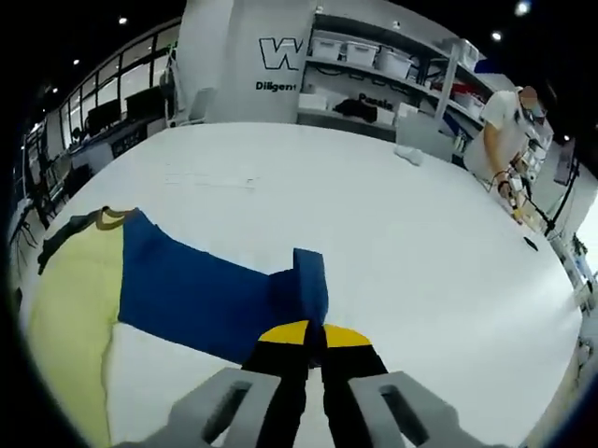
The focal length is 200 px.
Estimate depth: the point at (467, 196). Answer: about 0.540 meters
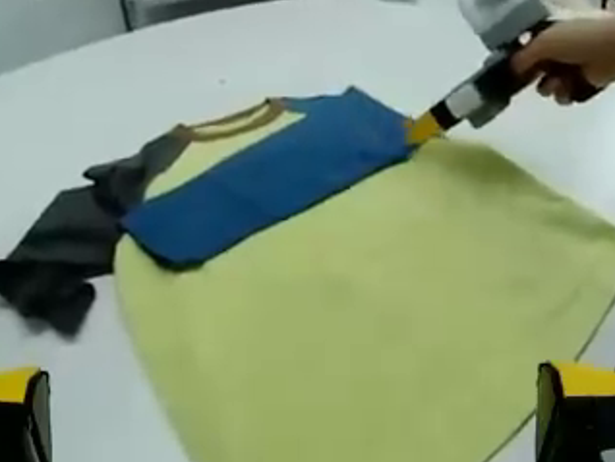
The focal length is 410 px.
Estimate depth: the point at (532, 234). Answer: about 0.298 meters
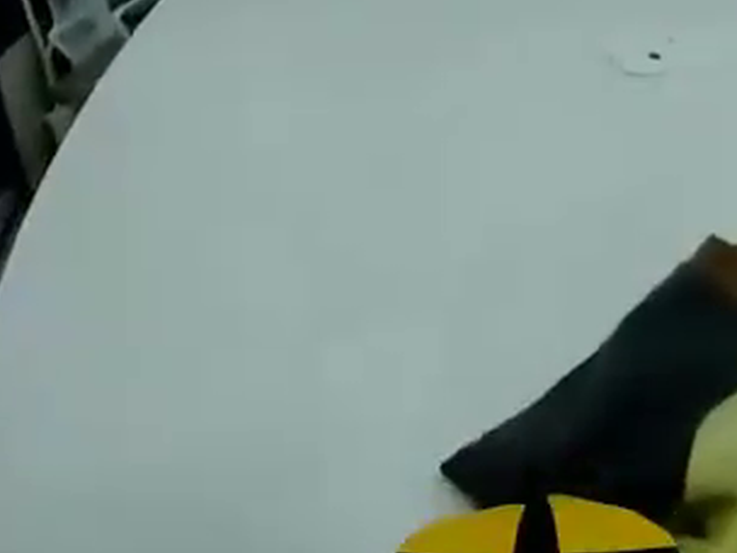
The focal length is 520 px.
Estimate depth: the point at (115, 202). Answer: about 0.311 meters
